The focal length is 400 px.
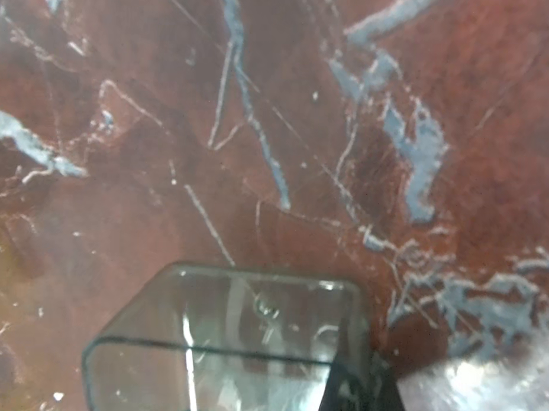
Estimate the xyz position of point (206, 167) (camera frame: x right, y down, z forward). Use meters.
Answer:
(-0.015, -0.009, 0.102)

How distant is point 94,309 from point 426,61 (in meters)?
0.129

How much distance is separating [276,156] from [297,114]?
11 millimetres

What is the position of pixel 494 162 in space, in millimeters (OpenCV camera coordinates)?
(41, -7, 67)

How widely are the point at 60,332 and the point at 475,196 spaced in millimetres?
150

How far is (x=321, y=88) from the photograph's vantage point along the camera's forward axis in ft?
0.259

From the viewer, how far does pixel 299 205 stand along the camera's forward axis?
0.093m

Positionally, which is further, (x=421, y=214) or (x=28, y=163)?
(x=28, y=163)

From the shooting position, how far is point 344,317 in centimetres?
9.9

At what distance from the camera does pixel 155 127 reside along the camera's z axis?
0.105 meters

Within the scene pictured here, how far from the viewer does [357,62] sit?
0.073m

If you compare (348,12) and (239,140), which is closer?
(348,12)

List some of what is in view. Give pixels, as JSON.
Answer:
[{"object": "clear tray", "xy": [223, 349]}]

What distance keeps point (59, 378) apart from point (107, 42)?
0.127m

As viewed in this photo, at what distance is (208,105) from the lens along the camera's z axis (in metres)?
0.095

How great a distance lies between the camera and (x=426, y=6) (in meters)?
0.063

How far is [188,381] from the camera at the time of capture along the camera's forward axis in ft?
0.435
